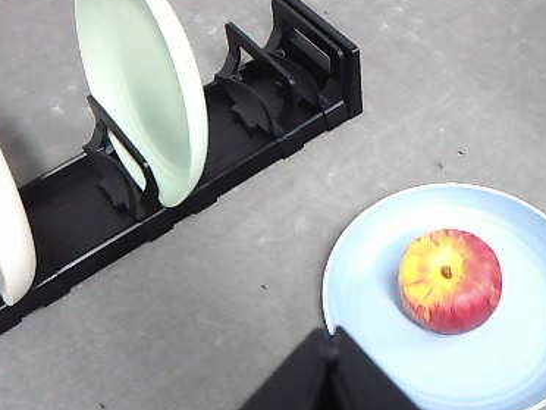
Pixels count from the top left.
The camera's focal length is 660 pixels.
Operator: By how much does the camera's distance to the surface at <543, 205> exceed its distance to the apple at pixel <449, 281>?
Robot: 94 millimeters
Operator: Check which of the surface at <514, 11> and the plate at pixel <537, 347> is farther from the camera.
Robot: the surface at <514, 11>
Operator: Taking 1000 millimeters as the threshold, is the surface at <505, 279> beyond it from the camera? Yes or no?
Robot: no
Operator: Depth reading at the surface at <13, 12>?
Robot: 793 millimeters
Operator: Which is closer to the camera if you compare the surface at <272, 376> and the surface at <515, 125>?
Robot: the surface at <272, 376>
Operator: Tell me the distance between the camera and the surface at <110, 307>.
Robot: 547 millimeters
